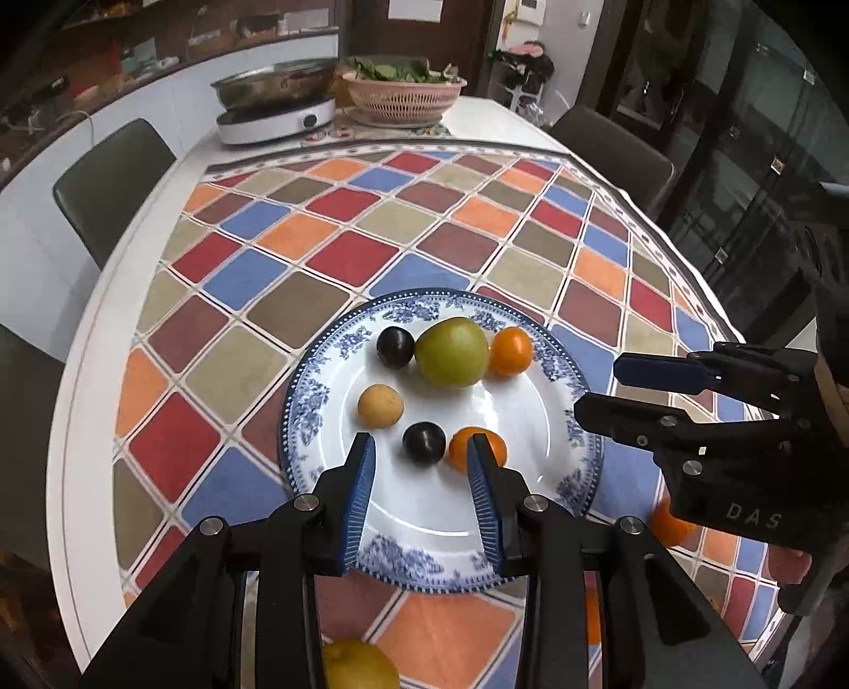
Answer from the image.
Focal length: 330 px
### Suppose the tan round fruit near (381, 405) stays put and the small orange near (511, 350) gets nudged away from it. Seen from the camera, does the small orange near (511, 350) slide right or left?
right

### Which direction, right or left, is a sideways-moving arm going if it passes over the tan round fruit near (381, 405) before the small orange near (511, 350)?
right

